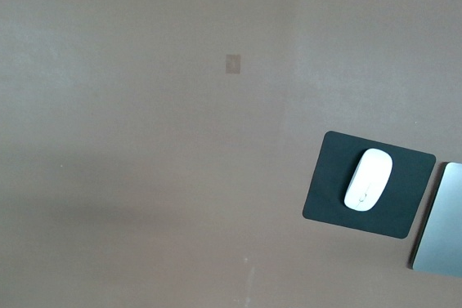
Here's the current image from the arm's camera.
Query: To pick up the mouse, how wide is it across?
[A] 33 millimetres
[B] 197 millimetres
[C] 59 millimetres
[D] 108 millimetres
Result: C
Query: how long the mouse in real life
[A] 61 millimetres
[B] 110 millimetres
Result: B
